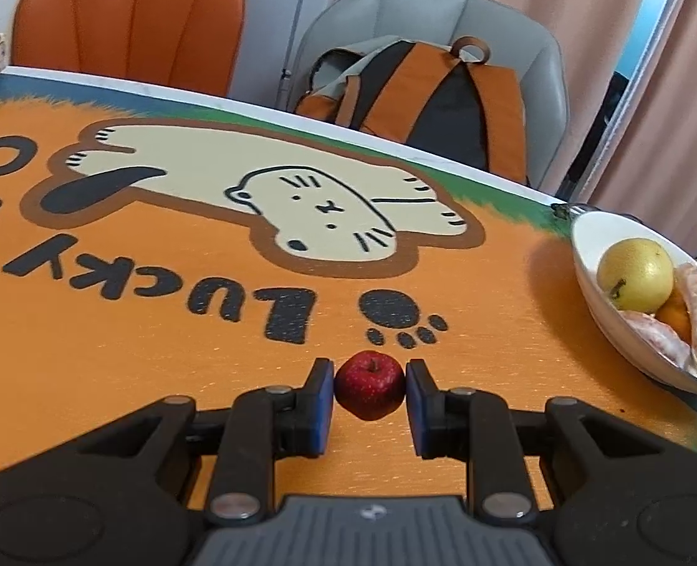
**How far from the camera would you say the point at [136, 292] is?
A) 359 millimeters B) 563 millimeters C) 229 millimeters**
C)

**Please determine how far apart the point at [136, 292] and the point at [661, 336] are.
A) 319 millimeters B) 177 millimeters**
A)

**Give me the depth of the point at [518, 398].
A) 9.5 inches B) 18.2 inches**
A)

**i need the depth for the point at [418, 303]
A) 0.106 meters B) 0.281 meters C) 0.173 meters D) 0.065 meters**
B)

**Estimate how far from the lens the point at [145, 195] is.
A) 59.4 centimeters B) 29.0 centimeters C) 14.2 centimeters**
B)

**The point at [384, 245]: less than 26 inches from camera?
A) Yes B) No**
A)

